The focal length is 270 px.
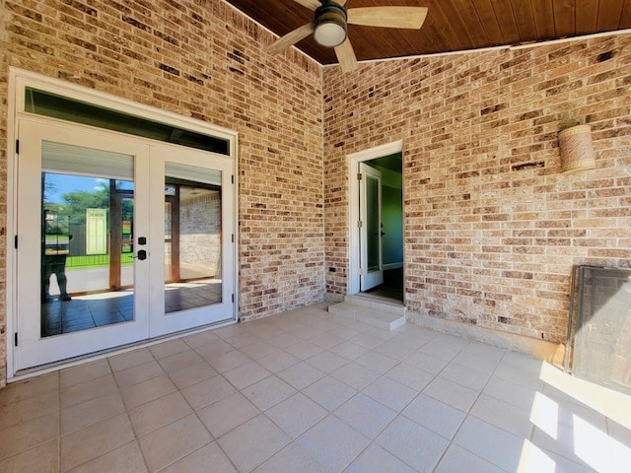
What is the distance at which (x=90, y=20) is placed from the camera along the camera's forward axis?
2537mm

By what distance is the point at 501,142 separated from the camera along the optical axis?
289 cm

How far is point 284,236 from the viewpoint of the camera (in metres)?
4.12

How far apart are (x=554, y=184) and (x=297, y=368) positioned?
2980mm

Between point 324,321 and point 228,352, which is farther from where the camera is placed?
point 324,321

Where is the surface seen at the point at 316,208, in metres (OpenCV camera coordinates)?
(0.03, -0.48, 4.63)

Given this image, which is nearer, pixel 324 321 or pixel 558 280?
pixel 558 280

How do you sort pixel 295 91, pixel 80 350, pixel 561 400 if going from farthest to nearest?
pixel 295 91 > pixel 80 350 > pixel 561 400

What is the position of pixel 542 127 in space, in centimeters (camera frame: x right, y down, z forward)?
(222, -107, 266)

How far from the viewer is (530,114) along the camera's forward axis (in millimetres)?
2730

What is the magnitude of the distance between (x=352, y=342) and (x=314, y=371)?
744mm

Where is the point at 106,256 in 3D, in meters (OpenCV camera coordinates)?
(-2.14, 0.21, 2.80)

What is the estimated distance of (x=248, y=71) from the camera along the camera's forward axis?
3695mm

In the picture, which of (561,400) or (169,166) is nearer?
(561,400)

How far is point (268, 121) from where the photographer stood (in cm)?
393

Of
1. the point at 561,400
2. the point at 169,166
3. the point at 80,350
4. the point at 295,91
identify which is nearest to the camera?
the point at 561,400

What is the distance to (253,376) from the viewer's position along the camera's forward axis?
91.6 inches

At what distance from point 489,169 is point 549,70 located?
3.35ft

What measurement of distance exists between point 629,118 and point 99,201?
16.0 feet

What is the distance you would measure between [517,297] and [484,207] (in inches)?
39.1

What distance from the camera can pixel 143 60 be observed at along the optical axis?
2.82m

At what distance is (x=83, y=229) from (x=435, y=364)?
3.62 meters

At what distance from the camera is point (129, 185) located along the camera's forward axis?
288 centimetres
